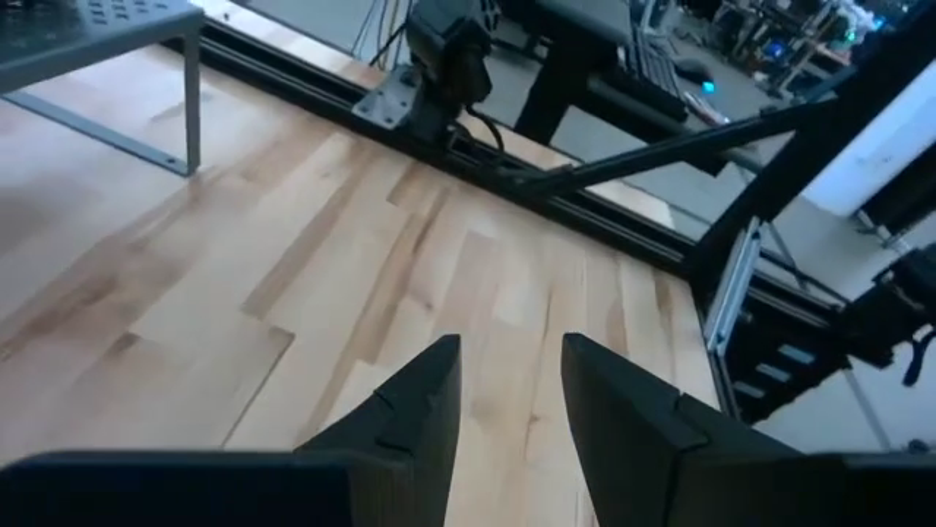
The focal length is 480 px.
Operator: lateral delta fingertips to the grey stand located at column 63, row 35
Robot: 21.9 cm to the left
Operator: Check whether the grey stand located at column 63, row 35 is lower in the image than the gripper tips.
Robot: no
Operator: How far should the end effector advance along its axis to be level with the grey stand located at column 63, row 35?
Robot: about 16.7 cm
